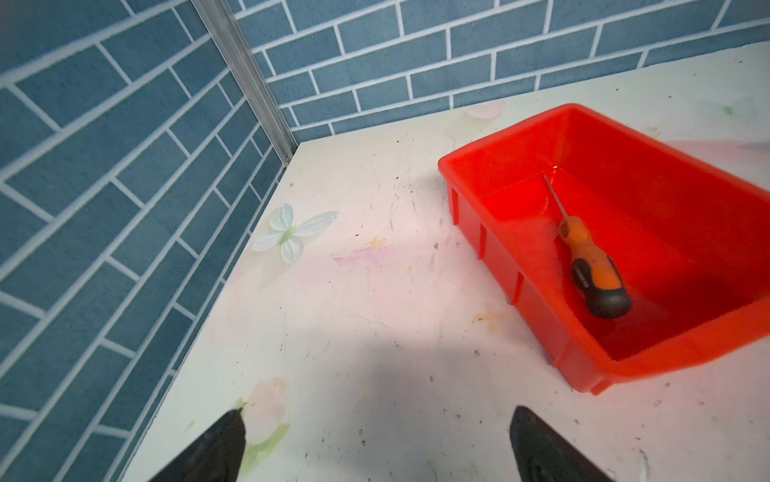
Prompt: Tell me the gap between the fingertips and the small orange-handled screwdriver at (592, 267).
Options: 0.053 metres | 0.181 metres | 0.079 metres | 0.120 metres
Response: 0.181 metres

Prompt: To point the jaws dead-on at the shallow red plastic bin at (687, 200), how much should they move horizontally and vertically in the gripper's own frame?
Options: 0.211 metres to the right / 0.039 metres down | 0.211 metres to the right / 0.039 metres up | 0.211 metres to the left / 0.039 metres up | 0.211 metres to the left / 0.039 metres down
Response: 0.211 metres to the right / 0.039 metres up

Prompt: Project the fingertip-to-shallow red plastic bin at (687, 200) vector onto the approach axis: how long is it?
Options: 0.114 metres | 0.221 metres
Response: 0.114 metres

